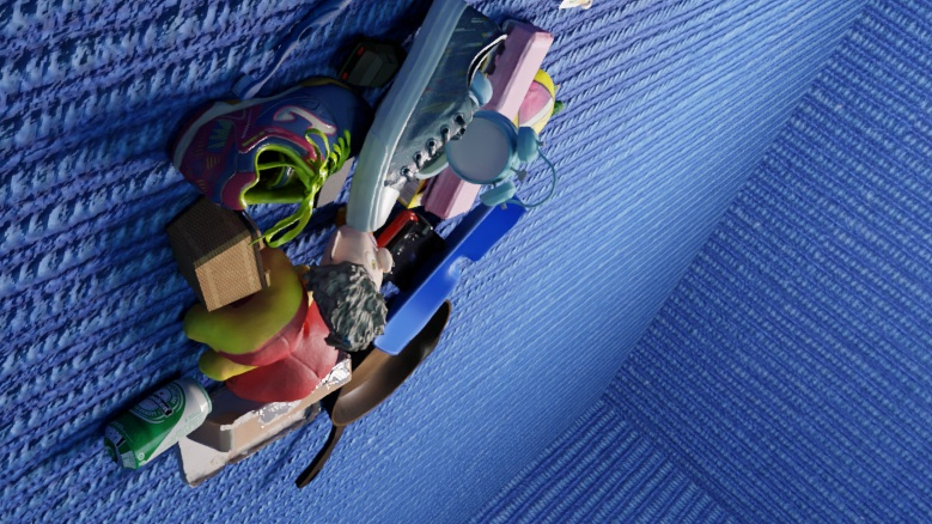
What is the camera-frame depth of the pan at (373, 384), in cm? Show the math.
Edge pixels: (450, 314), (295, 481)
Actual size across the view ≈ 31.8 cm
Size in the image = √((450 − 295)² + (481 − 314)²) = 228 px
Focal length ≈ 1100 px
Depth = focal length × actual size / size in the image = 1100 × 31.8 / 228 = 153.4 cm
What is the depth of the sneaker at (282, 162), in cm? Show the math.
Edge pixels: (329, 77), (229, 209)
Actual size across the view ≈ 13.8 cm
Size in the image = √((329 − 229)² + (209 − 77)²) = 166 px
Depth = focal length × actual size / size in the image = 1100 × 13.8 / 166 = 91.4 cm
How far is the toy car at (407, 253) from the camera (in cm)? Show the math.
Edge pixels: (437, 222), (387, 276)
Actual size across the view ≈ 8.6 cm
Size in the image = √((437 − 387)² + (276 − 222)²) = 74 px
Depth = focal length × actual size / size in the image = 1100 × 8.6 / 74 = 127.8 cm
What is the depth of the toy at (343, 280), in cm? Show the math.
Edge pixels: (351, 227), (340, 350)
Actual size across the view ≈ 12.5 cm
Size in the image = √((351 − 340)² + (350 − 227)²) = 123 px
Depth = focal length × actual size / size in the image = 1100 × 12.5 / 123 = 111.8 cm
